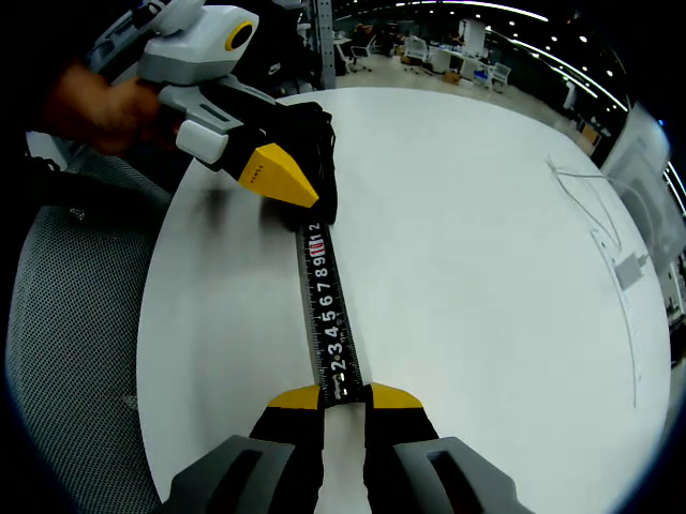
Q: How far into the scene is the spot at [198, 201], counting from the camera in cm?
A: 20.2 cm
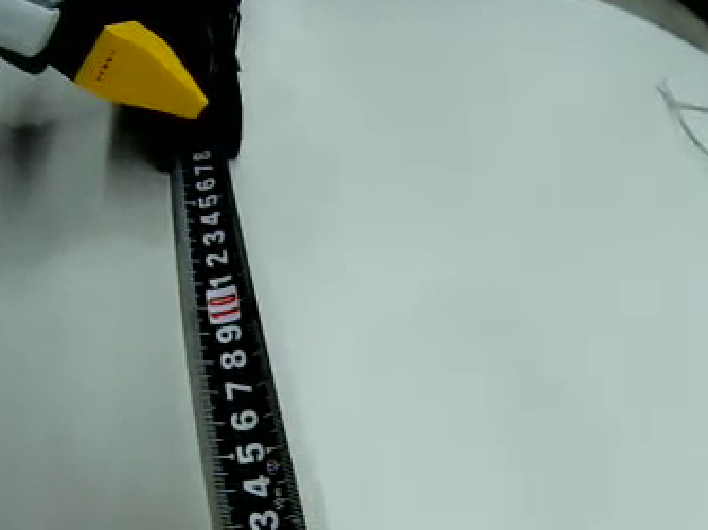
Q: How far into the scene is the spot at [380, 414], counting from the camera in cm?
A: 13.5 cm
